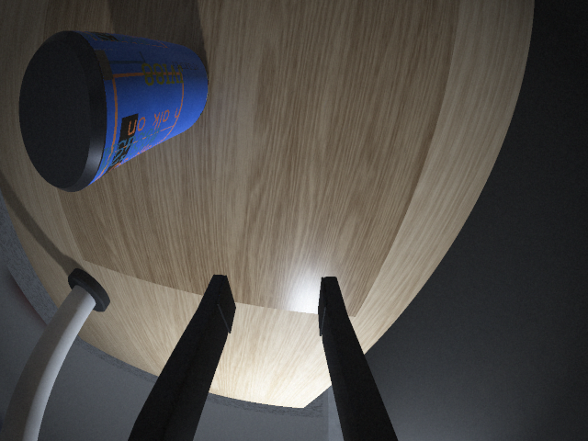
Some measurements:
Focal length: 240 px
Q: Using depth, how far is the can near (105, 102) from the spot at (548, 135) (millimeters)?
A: Around 530 millimetres.
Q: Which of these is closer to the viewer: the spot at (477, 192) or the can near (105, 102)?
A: The can near (105, 102).
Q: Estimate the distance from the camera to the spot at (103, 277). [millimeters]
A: Around 275 millimetres.
